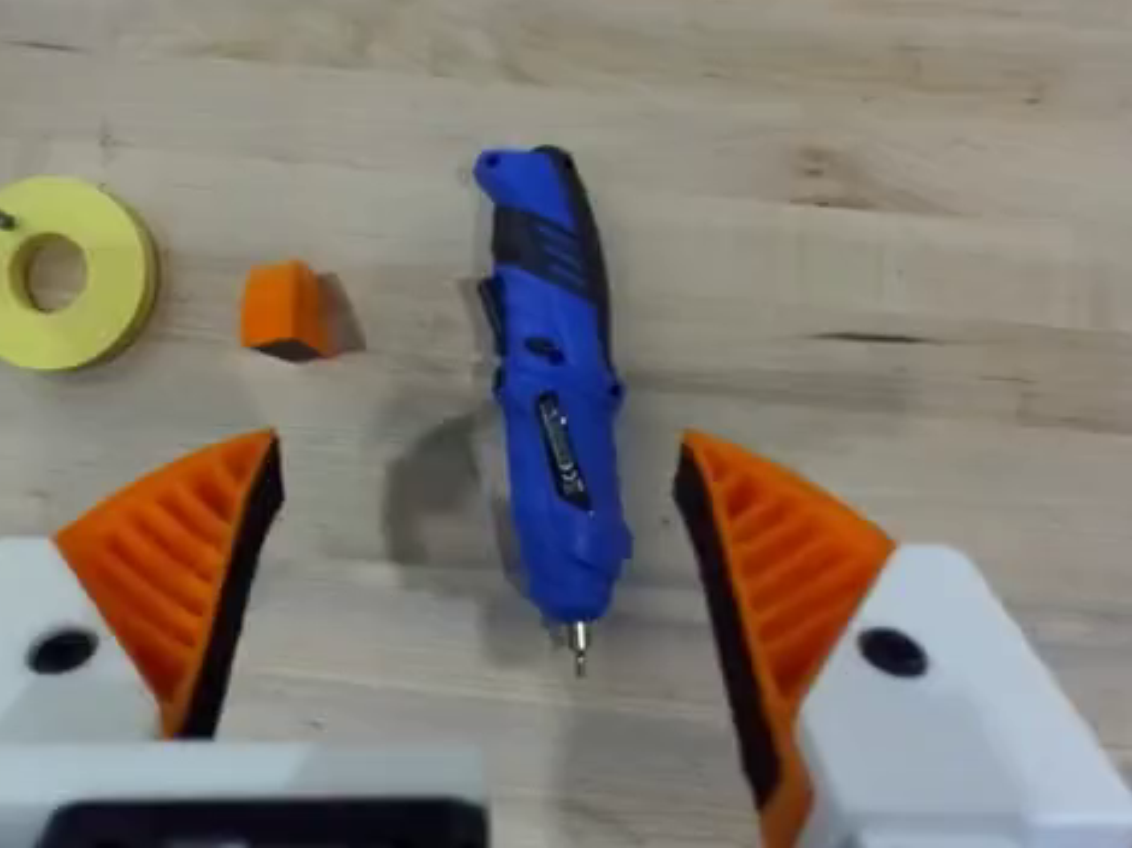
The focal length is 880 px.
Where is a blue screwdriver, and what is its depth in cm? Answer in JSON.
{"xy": [557, 391], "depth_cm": 37.0}
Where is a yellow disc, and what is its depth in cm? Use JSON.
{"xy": [44, 208], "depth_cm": 40.4}
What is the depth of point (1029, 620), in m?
0.40
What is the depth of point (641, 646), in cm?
40.6
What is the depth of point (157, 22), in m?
0.42
